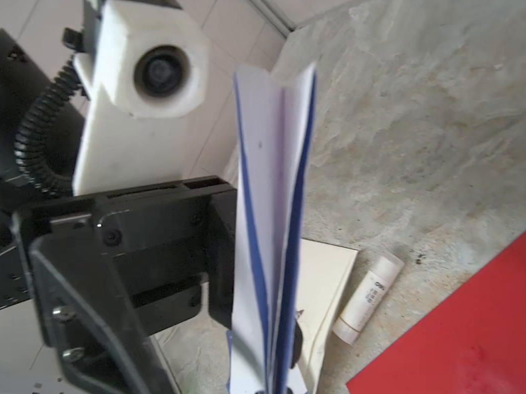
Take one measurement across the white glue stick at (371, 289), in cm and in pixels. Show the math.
Actual size ≈ 9.6 cm
Edges: (340, 338), (394, 255)
Size in the image = √((394 − 340)² + (338 − 255)²) = 99 px
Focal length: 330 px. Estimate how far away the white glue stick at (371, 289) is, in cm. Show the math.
Distance = focal length × actual size ÷ size in the image = 330 × 9.6 ÷ 99 = 32.0 cm
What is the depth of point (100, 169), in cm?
14.7
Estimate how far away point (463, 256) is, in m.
0.305
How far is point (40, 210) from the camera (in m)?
0.134
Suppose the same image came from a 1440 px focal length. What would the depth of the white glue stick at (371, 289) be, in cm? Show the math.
Distance = focal length × actual size ÷ size in the image = 1440 × 9.6 ÷ 99 = 139.6 cm
